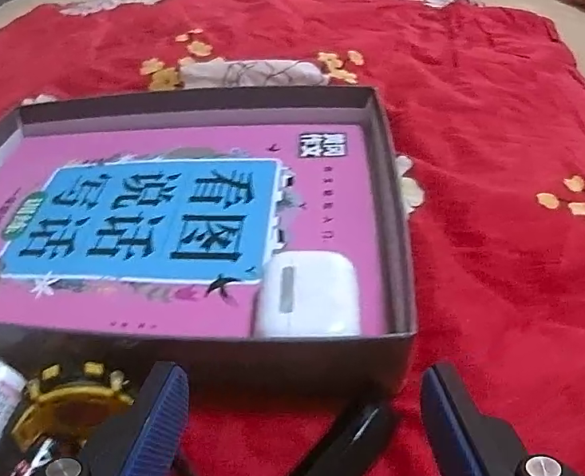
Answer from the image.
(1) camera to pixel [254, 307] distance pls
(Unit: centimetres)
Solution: Roughly 23.0 cm from the viewpoint.
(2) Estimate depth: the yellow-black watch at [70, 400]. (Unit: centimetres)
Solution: 17.5 cm.
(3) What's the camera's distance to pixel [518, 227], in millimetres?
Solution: Estimated at 268 mm.
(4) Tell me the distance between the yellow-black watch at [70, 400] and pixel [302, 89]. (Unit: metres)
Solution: About 0.264 m apart.
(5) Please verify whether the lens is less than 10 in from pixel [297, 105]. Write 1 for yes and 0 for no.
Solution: 0
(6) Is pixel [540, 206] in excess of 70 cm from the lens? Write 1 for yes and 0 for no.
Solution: 0
